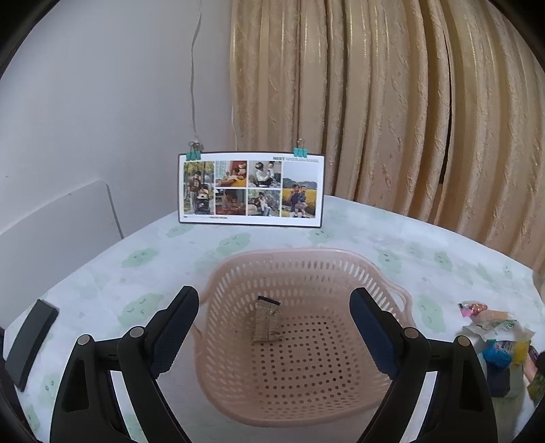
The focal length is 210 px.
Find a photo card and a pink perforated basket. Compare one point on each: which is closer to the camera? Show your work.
Photo card: pixel (250, 189), depth ≈ 39.5 cm
Pink perforated basket: pixel (306, 269), depth ≈ 22.2 cm
Comparison: 22.2 < 39.5
Closer: pink perforated basket
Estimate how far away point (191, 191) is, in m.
0.396
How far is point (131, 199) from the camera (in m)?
0.719
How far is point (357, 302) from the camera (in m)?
0.096
